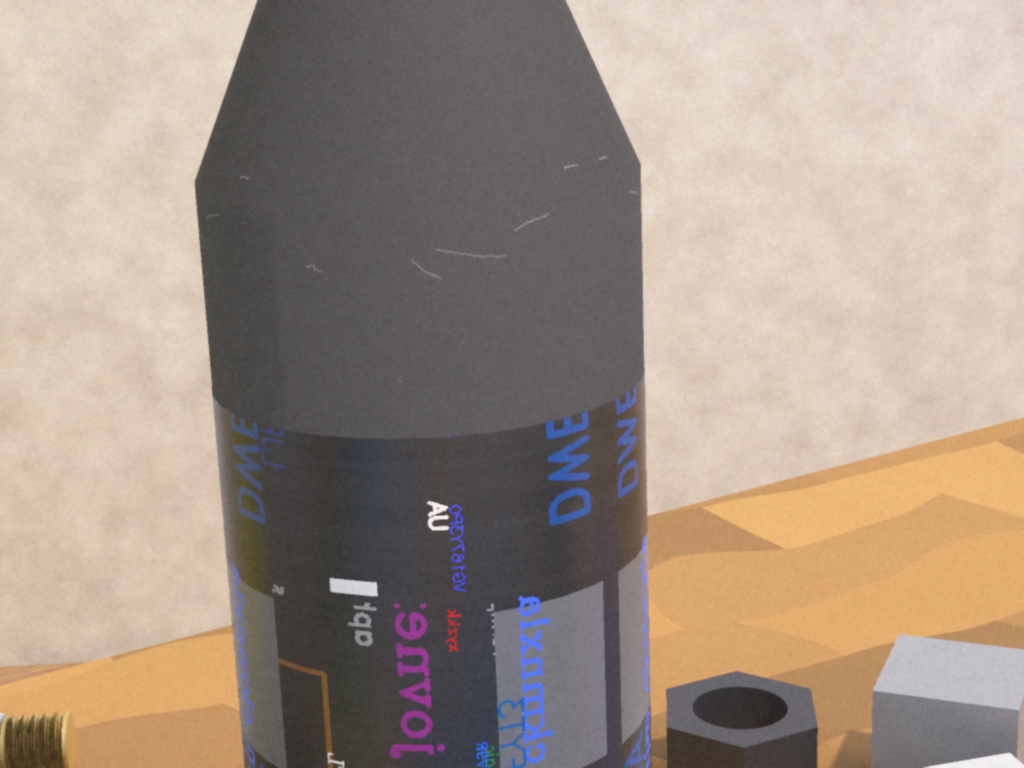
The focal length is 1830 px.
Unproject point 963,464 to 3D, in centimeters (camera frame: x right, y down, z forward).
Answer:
(17.7, 3.2, 71.8)

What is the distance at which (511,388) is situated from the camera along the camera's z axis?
28.8 centimetres

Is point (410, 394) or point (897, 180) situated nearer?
point (410, 394)

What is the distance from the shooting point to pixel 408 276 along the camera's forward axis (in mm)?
280

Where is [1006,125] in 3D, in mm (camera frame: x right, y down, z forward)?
(691, -361, 2555)

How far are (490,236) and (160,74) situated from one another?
2.274 m

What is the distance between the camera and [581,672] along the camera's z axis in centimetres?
30.8

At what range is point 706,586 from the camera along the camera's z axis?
24.00 inches

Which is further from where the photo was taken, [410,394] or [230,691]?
[230,691]

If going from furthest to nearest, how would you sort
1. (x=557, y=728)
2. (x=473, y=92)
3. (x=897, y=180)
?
1. (x=897, y=180)
2. (x=557, y=728)
3. (x=473, y=92)

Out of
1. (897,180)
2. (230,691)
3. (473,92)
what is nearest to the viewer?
(473,92)

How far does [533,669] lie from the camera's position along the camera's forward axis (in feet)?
0.991

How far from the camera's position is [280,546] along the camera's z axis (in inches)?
11.86

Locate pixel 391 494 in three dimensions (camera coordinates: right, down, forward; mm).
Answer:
(-19, 18, 290)

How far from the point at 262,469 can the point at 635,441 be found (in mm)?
63

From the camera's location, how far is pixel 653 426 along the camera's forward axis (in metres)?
2.649

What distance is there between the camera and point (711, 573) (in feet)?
2.035

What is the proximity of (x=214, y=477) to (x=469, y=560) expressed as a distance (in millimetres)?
2379

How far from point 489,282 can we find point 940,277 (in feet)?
7.916

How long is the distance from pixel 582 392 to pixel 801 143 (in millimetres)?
2308

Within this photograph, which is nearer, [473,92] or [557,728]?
[473,92]

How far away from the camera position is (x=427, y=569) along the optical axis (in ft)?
0.961

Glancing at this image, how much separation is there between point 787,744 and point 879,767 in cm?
2.3
